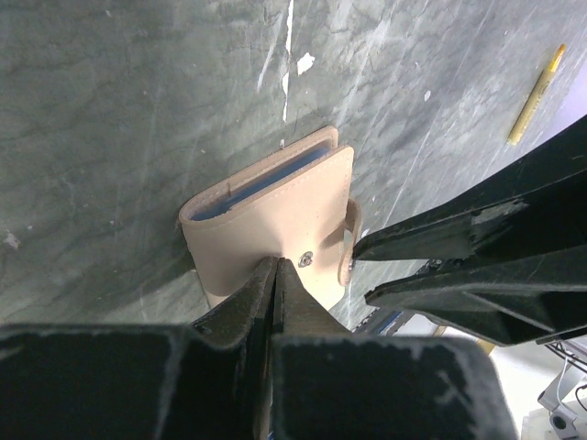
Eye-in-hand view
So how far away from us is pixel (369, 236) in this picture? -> 15.4 centimetres, roughly.
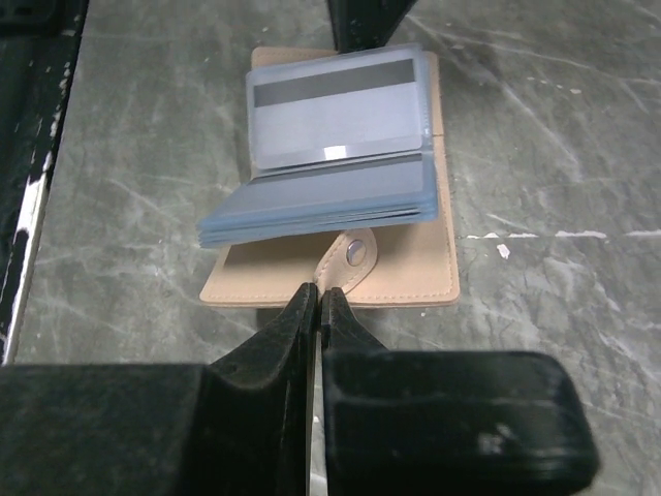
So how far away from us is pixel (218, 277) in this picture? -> 17.2 centimetres, roughly.
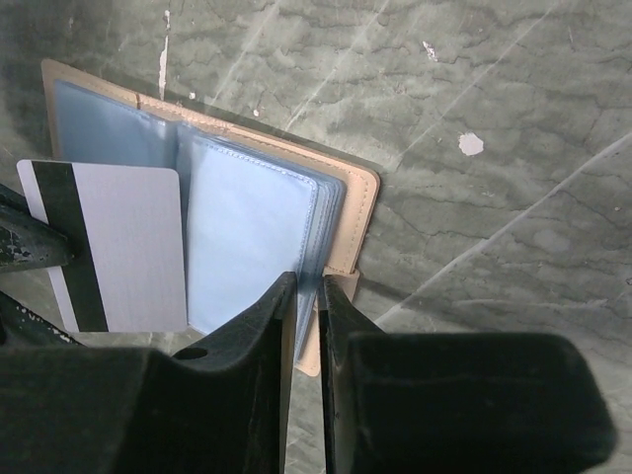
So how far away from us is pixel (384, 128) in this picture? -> 12.7 centimetres, roughly.
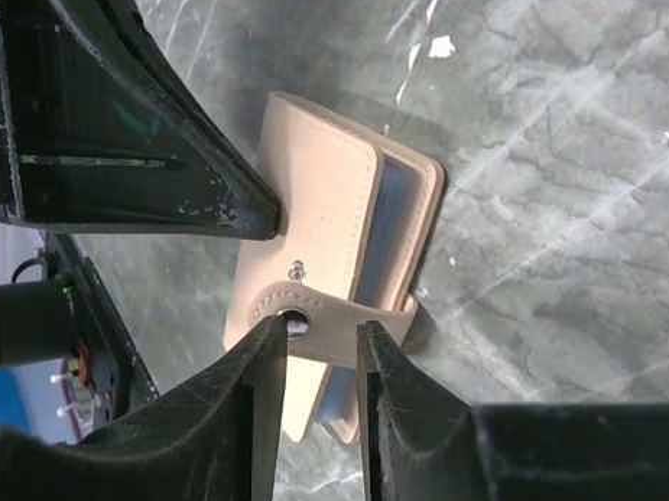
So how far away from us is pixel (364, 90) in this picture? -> 18.5 centimetres, roughly.
